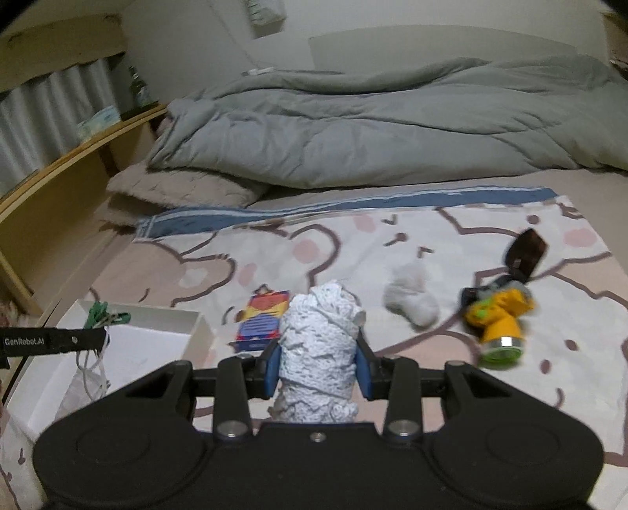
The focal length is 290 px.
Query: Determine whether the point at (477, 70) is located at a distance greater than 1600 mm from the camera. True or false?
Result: false
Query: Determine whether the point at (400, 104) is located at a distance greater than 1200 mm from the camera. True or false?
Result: false
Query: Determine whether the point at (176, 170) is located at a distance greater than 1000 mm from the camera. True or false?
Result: false
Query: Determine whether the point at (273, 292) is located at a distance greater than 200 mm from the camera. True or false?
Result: true
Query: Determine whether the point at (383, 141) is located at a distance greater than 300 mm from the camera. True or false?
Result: true
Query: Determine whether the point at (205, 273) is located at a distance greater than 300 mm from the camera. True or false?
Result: true
